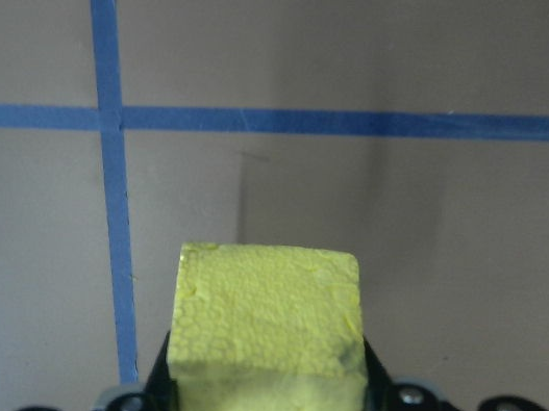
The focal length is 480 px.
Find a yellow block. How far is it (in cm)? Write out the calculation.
Location: (267, 340)
Opposite edges: (171, 334), (362, 334)
Size in pixels = 362 - 171 = 191 px
True size: about 5.3 cm
Depth = focal length * true size / size in pixels = 480 * 5.3 / 191 = 13.3 cm
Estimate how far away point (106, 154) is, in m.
0.20
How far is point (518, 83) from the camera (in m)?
0.17
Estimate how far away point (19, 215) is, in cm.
21.2
